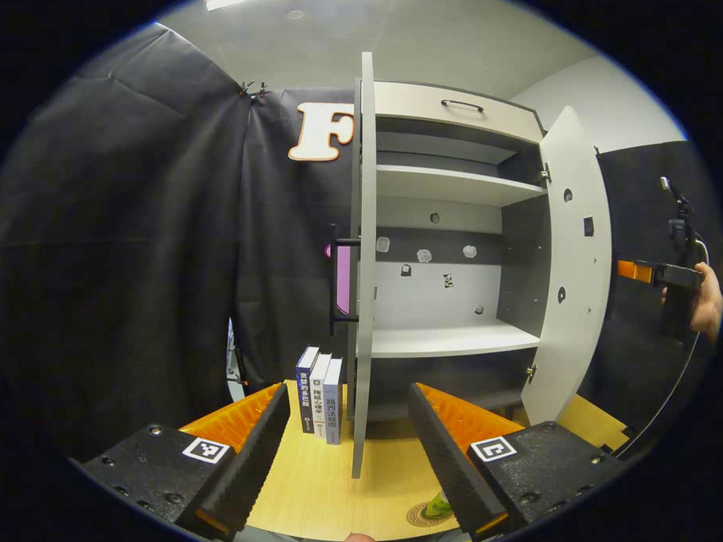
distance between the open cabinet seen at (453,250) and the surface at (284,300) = 0.593 m
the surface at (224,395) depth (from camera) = 0.678 m
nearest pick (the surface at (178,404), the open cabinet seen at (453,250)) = the surface at (178,404)
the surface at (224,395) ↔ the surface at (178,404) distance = 0.237 m
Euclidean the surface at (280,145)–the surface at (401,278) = 0.684 m
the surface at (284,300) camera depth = 0.843 m
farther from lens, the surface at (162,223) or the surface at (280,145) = the surface at (280,145)
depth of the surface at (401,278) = 0.769 m
